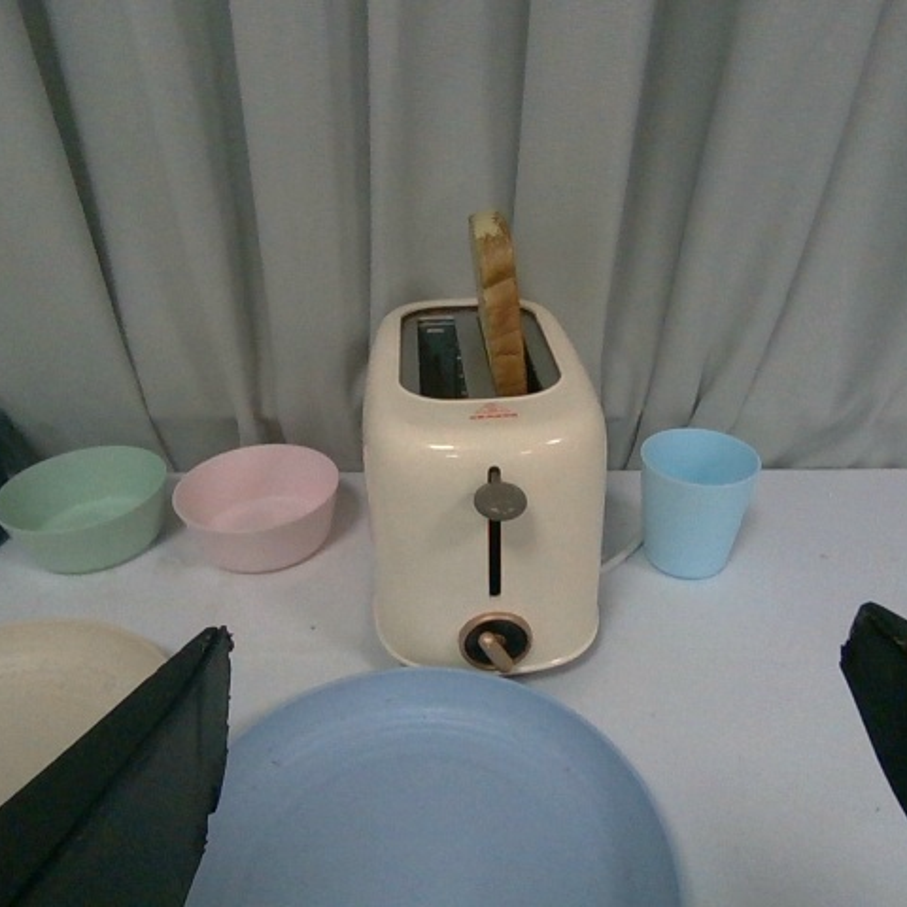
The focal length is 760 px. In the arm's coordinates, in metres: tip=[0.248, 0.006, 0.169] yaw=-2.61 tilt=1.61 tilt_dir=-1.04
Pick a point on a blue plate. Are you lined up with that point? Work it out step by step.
Blue plate: pixel (437, 792)
Where the gripper would land if lowered vertically: below the picture
Gap right in the picture ~ -0.021 m
Gap up in the picture ~ 0.170 m
Picture right, in the arm's axes = (cos(yaw), sin(yaw)) = (cos(-2.61), sin(-2.61)) = (-0.862, -0.507)
Picture up, in the arm's axes = (-sin(yaw), cos(yaw)) = (0.507, -0.862)
Move = gap right * picture right + gap up * picture up = -0.021 * (-0.862, -0.507) + 0.170 * (0.507, -0.862) = (0.104, -0.136) m
Goal = tip + move = (0.248, 0.006) + (0.104, -0.136) = (0.352, -0.130) m
Distance to move = sqrt(0.104**2 + (-0.136)**2) = 0.171 m
Lined up (within 0.02 m)? 0.171 >= 0.02, so no
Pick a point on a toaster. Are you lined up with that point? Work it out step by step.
Toaster: pixel (486, 513)
Where the gripper would land if lowered vertically: below the picture
Gap right in the picture ~ 0.006 m
Gap up in the picture ~ 0.217 m
Picture right, in the arm's axes = (cos(yaw), sin(yaw)) = (cos(-2.61), sin(-2.61)) = (-0.862, -0.507)
Picture up, in the arm's axes = (-sin(yaw), cos(yaw)) = (0.507, -0.862)
Move = gap right * picture right + gap up * picture up = 0.006 * (-0.862, -0.507) + 0.217 * (0.507, -0.862) = (0.105, -0.190) m
Goal = tip + move = (0.248, 0.006) + (0.105, -0.190) = (0.353, -0.184) m
Distance to move = sqrt(0.105**2 + (-0.190)**2) = 0.217 m
Lined up (within 0.02 m)? 0.217 >= 0.02, so no
